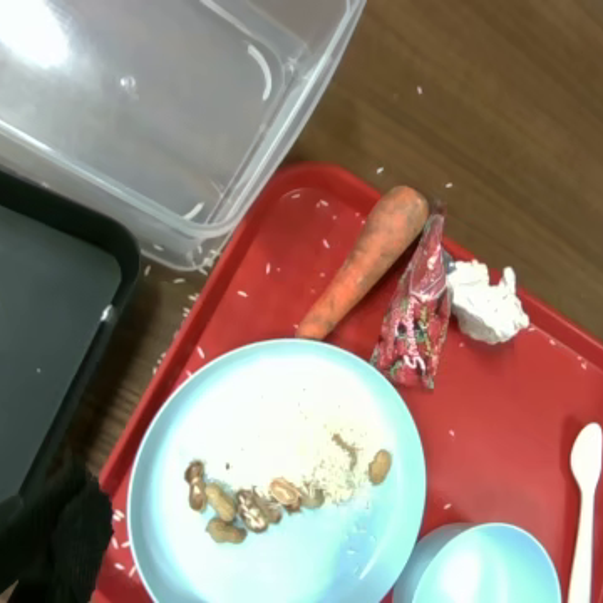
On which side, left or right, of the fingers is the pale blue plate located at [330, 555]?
Left.
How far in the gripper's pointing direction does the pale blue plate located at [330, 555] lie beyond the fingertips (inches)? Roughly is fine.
7 inches.
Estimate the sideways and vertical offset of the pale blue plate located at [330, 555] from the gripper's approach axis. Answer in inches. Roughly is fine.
Left: 1 inch, then down: 9 inches.
